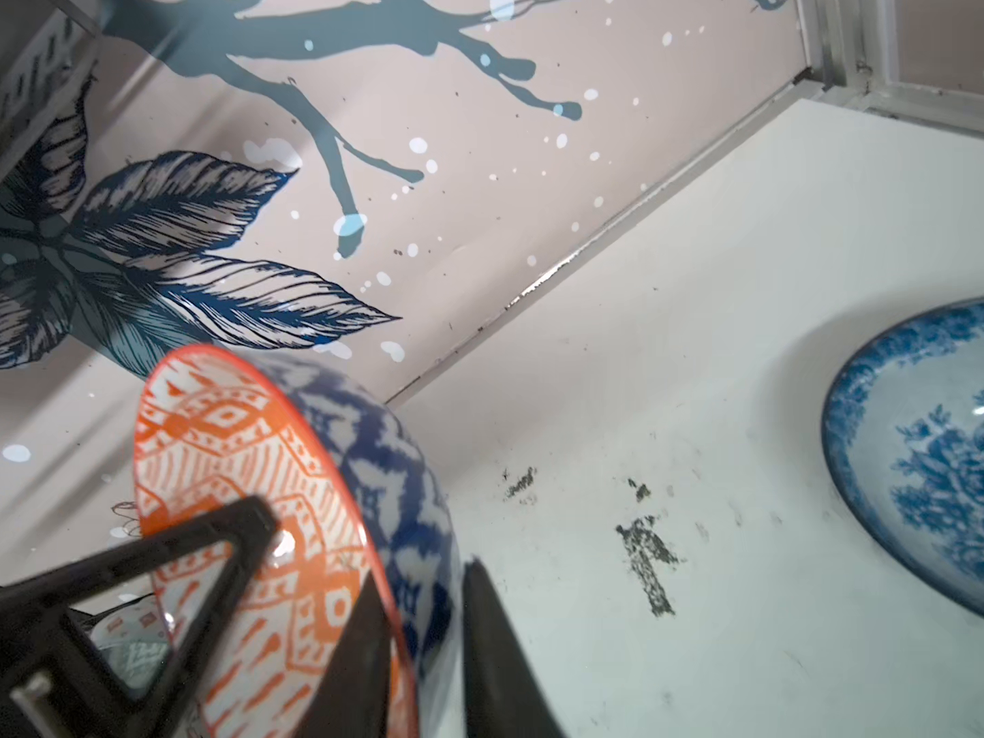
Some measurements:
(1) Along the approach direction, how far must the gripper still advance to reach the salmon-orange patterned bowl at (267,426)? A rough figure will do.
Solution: 6 cm
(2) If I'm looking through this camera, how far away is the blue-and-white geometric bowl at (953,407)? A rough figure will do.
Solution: 20 cm
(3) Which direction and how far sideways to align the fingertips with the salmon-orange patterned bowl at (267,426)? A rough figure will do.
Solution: 5 cm to the left
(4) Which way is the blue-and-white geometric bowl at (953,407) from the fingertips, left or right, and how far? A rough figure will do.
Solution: 23 cm to the right
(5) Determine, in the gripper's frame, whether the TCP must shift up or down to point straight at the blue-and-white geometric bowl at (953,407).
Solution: down
